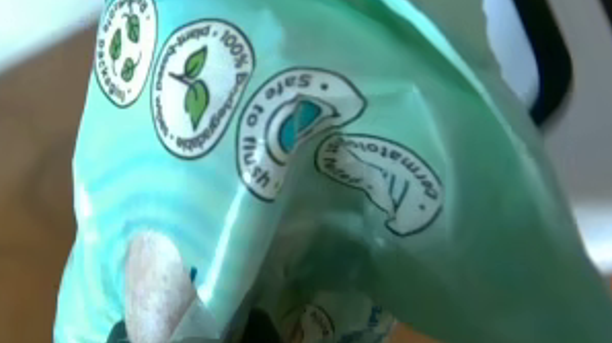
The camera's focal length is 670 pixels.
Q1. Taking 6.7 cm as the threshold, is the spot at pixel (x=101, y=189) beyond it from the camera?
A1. yes

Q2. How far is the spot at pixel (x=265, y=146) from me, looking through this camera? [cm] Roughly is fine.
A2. 8

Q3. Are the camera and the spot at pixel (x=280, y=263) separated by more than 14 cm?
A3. no

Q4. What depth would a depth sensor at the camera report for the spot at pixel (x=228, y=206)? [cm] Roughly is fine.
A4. 8

